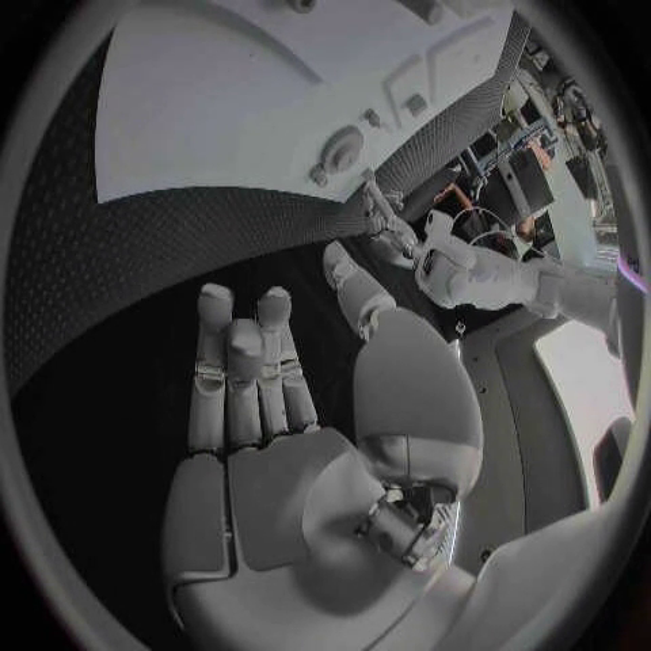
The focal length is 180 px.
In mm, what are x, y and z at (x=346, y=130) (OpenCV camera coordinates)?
(30, -178, 163)

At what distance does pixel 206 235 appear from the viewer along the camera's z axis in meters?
0.182

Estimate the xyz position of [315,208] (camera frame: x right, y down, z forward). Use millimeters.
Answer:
(-9, -175, 317)

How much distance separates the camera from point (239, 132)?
0.104m

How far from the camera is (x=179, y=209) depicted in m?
0.126

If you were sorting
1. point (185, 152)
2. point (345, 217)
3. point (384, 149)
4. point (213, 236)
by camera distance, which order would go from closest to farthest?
point (185, 152), point (213, 236), point (384, 149), point (345, 217)

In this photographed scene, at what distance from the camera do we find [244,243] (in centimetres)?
26.1

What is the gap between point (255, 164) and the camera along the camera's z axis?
145mm

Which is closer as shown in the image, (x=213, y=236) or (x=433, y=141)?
(x=213, y=236)

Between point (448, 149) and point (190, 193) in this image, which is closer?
point (190, 193)

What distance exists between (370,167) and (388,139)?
64 mm

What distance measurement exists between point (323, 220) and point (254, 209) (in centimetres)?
21.8

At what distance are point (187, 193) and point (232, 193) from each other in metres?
0.050

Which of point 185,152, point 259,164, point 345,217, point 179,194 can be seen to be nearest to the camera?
point 185,152

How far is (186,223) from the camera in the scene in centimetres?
14.5

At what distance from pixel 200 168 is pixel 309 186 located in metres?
0.167

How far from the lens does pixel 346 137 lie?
6.50 inches

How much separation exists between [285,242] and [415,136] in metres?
0.318

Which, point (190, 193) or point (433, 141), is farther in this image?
point (433, 141)

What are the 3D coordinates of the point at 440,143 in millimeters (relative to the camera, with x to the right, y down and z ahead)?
(305, -369, 314)

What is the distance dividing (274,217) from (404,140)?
26.3 centimetres

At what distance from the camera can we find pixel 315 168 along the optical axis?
0.202 m

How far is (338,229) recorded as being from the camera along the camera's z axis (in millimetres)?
531
